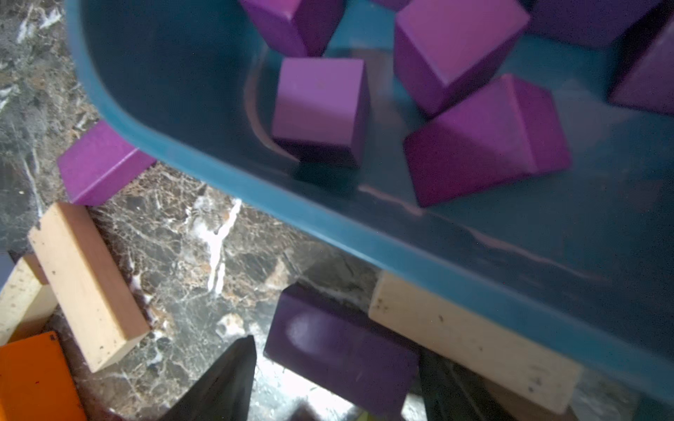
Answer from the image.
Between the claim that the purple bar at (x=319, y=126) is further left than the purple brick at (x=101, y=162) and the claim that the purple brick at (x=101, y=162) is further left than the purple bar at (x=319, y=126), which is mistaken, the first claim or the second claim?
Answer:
the first claim
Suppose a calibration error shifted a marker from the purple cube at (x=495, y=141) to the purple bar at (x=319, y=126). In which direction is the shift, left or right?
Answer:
left
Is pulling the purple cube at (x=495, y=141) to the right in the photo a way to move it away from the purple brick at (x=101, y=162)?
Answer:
yes
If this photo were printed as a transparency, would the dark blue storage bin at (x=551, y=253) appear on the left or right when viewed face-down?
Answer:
left
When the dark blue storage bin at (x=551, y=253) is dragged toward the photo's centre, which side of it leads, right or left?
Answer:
left
